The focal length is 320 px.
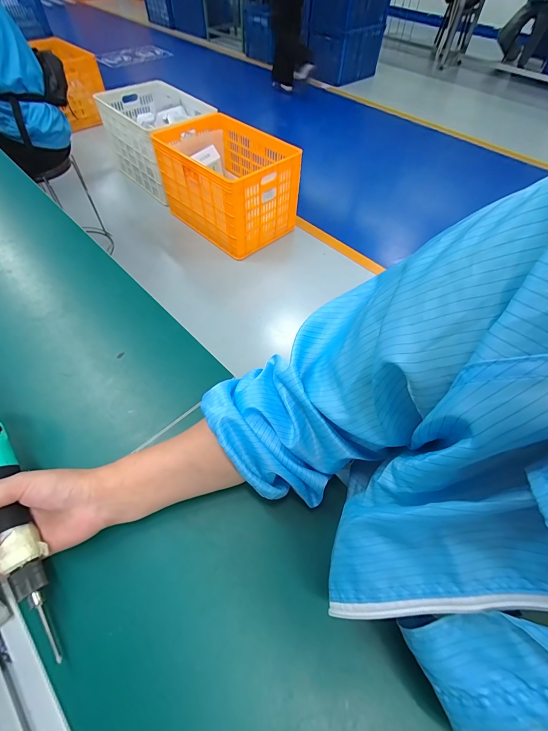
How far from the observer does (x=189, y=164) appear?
1.38m

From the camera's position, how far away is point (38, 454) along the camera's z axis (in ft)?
1.16

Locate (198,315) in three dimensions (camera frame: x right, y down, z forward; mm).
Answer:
(-355, -235, 1520)

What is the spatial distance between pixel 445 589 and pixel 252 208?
59.41 inches

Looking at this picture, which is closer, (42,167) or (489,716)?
(489,716)

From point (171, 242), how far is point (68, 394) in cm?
144.3

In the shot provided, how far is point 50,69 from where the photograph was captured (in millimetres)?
1105

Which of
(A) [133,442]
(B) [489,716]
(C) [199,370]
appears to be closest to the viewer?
(B) [489,716]

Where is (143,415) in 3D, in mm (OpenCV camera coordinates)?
(-158, 60, 391)

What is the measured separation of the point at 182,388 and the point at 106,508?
0.525 ft

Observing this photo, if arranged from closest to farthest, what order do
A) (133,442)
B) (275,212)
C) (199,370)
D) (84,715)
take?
(84,715) → (133,442) → (199,370) → (275,212)

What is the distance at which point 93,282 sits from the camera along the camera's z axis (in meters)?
0.52

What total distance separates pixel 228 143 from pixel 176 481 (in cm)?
188.1

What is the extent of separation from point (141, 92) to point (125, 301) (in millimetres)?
2083

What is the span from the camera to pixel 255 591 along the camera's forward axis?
0.987ft

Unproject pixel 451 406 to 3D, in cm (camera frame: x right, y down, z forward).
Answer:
(8.8, 2.0, 16.1)

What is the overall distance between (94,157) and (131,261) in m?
1.10

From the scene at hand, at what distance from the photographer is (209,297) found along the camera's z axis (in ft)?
5.08

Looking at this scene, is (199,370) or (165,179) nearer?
(199,370)

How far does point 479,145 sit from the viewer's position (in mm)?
1872

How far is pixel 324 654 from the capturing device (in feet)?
0.92

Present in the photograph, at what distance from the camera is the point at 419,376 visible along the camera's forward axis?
0.18 metres

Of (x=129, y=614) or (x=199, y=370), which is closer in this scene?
(x=129, y=614)
